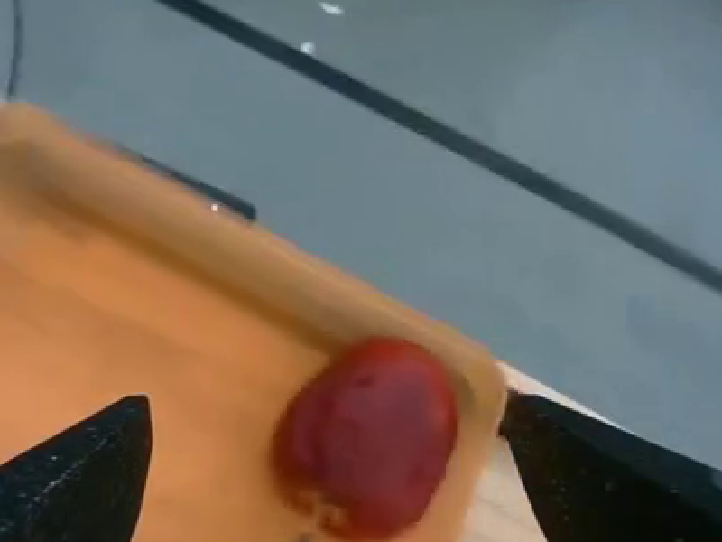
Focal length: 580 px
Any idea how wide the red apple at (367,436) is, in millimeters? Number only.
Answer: 76
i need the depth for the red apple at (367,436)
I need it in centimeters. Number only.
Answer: 23.8
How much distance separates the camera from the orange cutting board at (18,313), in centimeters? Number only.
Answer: 28.9
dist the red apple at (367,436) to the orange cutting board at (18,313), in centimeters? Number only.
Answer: 18.1
